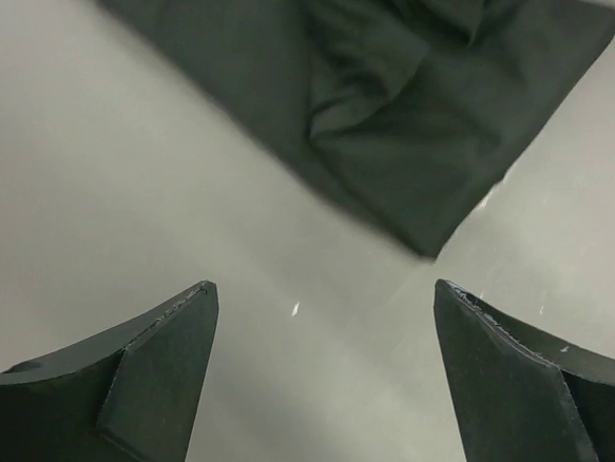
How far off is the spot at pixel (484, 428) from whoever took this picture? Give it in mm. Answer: Along the camera's viewing axis, the spot at pixel (484, 428) is 99 mm out.
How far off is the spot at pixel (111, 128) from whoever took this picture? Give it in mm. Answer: Along the camera's viewing axis, the spot at pixel (111, 128) is 281 mm out.
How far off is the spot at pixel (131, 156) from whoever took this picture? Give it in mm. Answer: Along the camera's viewing axis, the spot at pixel (131, 156) is 278 mm out.
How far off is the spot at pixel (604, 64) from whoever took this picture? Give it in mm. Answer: Along the camera's viewing axis, the spot at pixel (604, 64) is 273 mm out.
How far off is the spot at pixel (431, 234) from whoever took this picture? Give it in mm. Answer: Along the camera's viewing axis, the spot at pixel (431, 234) is 247 mm out.
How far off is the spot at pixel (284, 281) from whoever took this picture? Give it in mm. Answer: Along the camera's viewing axis, the spot at pixel (284, 281) is 265 mm out.
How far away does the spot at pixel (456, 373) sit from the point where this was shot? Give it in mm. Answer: From the viewpoint of this photo, the spot at pixel (456, 373) is 122 mm away.
